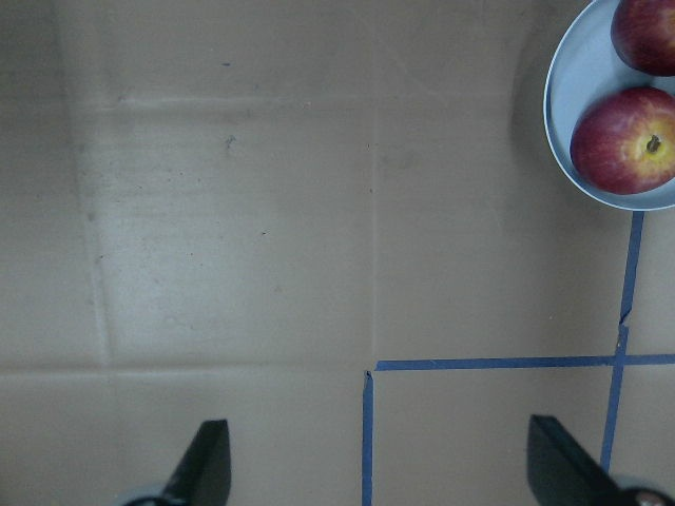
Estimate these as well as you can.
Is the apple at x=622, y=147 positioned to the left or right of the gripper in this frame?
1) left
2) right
2
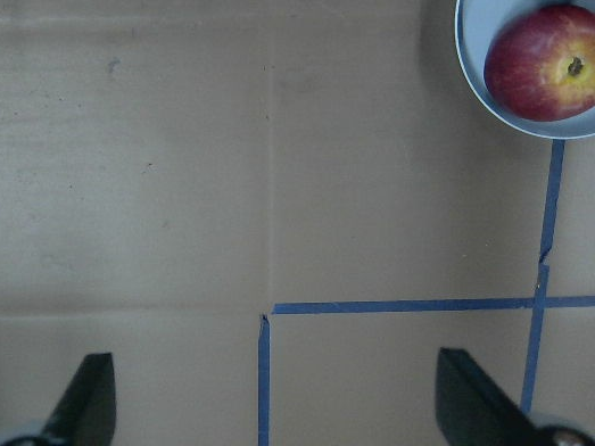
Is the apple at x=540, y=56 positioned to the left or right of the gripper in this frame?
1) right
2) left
1
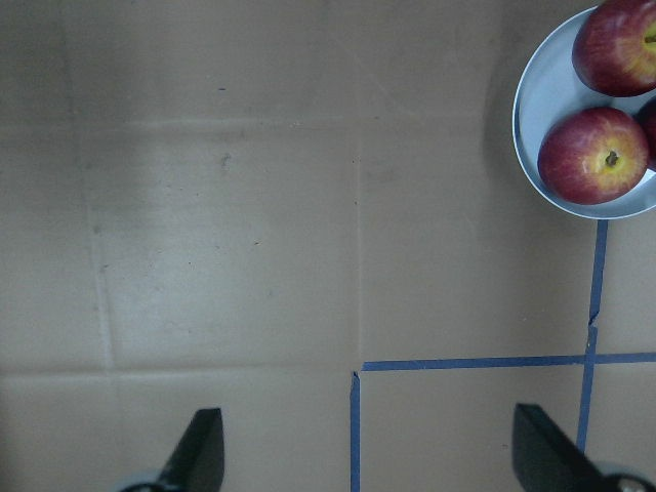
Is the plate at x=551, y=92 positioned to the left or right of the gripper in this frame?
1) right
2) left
1
